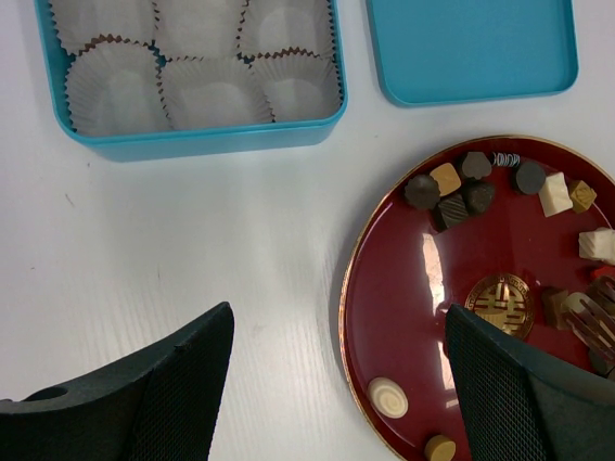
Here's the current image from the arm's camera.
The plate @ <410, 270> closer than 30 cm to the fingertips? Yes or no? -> Yes
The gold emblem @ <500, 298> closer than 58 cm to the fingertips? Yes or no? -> Yes
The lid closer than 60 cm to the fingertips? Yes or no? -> Yes
